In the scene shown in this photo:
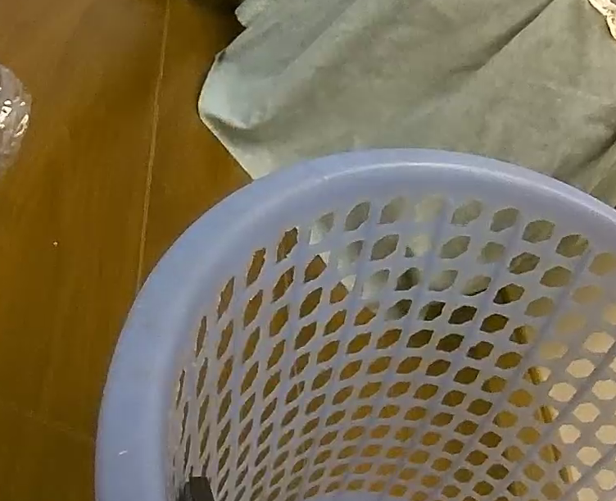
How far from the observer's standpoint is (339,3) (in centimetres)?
63.2

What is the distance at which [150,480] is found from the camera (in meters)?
0.083

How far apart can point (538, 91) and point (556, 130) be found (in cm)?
4.0

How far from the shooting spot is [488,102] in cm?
57.6

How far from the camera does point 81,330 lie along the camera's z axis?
34.1 centimetres

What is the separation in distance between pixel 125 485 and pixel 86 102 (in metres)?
0.454

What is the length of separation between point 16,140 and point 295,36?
16.06 inches

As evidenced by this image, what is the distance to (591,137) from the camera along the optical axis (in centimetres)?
56.0

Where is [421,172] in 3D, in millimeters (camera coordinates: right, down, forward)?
(31, -21, 166)

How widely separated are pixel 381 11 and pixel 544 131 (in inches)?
7.60

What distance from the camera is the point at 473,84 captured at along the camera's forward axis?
57.8cm

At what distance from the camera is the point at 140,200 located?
45.7 cm

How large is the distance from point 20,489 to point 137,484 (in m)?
0.218

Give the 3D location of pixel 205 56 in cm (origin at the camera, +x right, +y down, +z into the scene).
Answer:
(-11.5, -23.5, 71.8)

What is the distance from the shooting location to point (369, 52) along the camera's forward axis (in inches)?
23.64

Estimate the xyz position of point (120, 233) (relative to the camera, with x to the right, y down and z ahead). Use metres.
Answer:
(-0.129, -0.013, 0.419)

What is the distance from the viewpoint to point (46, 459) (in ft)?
0.903
